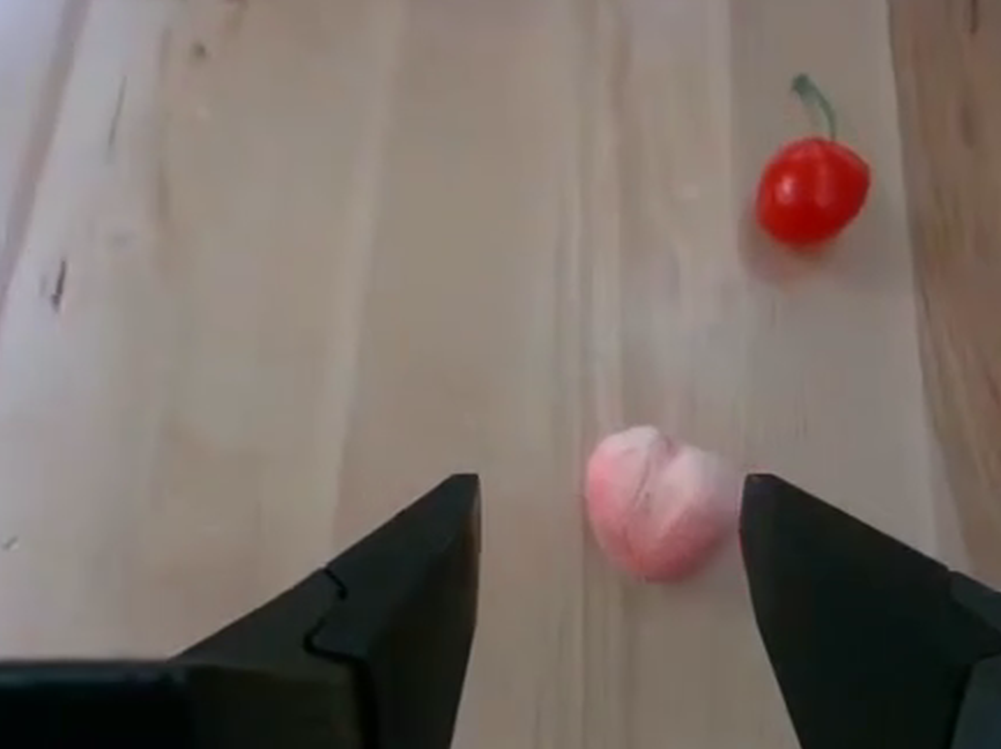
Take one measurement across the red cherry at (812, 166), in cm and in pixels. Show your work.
Real span ~ 2.3 cm
Edges: (774, 153), (870, 186)
Span in the image = sqrt((870 - 774)**2 + (186 - 153)**2) = 102 px
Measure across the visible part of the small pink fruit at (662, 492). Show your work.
Real span ~ 2.8 cm
Edges: (629, 571), (683, 444)
Span in the image = sqrt((683 - 629)**2 + (571 - 444)**2) = 138 px
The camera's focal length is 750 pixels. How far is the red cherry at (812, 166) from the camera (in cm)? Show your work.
Distance = focal length * real span / span in the image = 750 * 2.3 / 102 = 16.9 cm
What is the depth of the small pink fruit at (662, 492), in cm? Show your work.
Distance = focal length * real span / span in the image = 750 * 2.8 / 138 = 15.2 cm
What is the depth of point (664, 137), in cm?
19.8
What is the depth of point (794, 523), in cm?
8.8
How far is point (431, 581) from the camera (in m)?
0.075
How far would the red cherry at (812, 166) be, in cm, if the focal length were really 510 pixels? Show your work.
Distance = focal length * real span / span in the image = 510 * 2.3 / 102 = 11.5 cm
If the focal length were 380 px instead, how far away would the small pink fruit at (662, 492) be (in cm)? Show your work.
Distance = focal length * real span / span in the image = 380 * 2.8 / 138 = 7.7 cm
